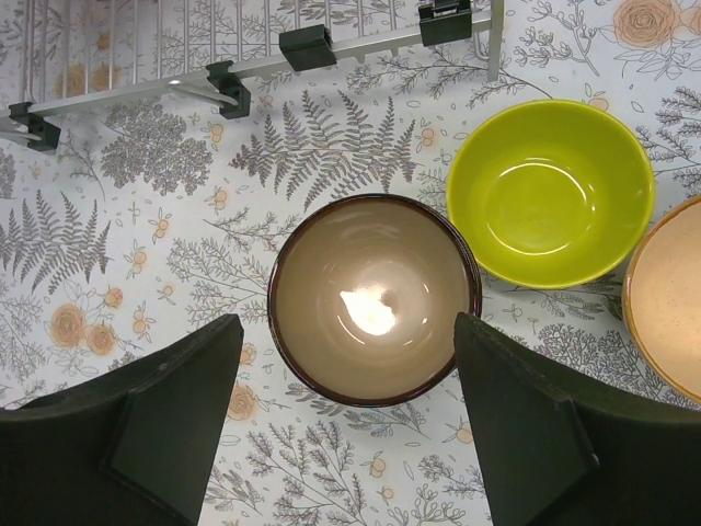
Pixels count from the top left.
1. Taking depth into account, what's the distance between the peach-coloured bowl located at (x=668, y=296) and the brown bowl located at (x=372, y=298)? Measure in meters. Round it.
0.18
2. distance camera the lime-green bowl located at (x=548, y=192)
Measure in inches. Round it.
11
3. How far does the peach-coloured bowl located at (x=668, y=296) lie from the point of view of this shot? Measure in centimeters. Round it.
26
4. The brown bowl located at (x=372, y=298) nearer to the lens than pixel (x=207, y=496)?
Yes
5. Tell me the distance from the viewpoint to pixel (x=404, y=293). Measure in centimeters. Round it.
28
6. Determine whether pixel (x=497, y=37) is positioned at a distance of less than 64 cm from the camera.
Yes
